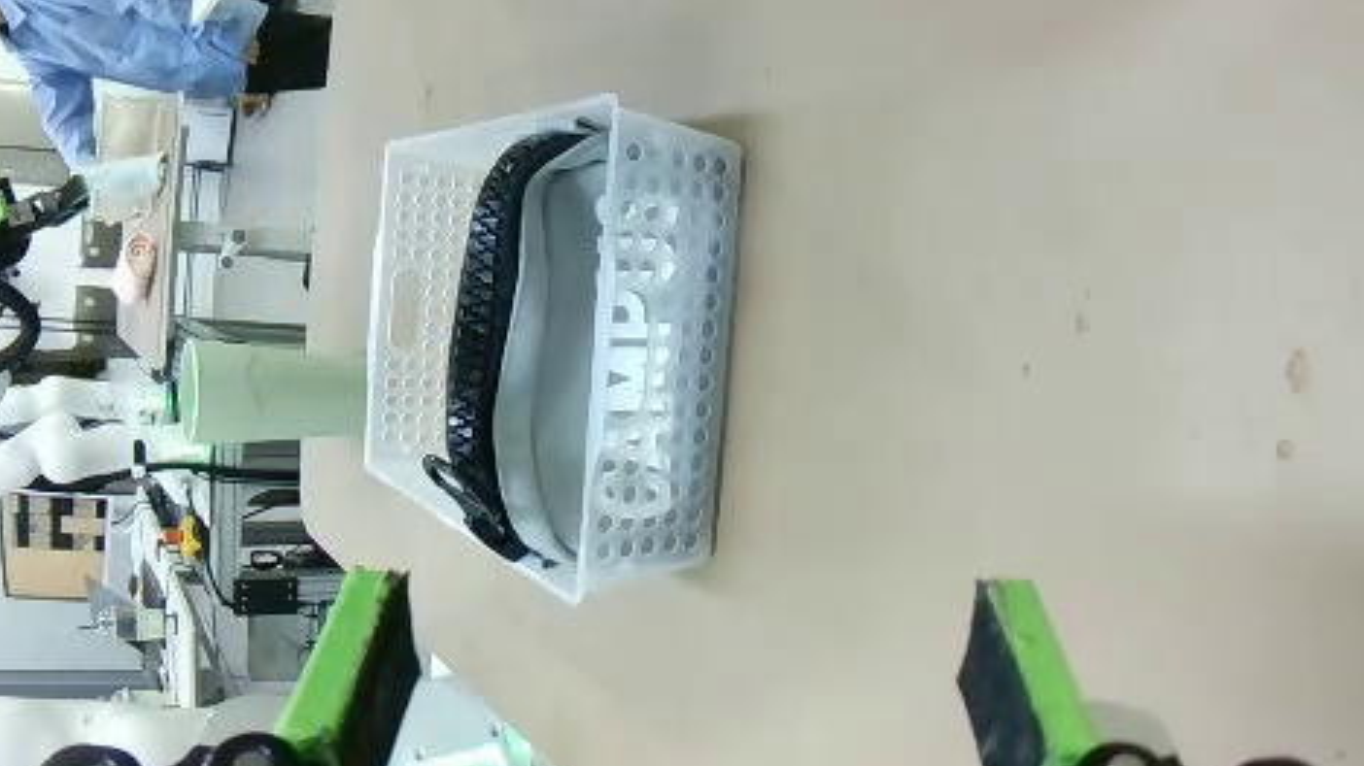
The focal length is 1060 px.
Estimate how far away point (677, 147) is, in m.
0.447
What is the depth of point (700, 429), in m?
0.465
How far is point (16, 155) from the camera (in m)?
4.364
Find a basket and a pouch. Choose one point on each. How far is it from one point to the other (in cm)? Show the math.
Basket: pixel (700, 211), depth ≈ 45.9 cm
Pouch: pixel (563, 359), depth ≈ 46.0 cm
Gap in the image plane ≈ 8.8 cm
Depth gap = 46.0 − 45.9 = 0.1 cm
Total distance = √(gap in the image plane² + depth gap²) = √(8.8² + 0.1²) = 8.8 cm
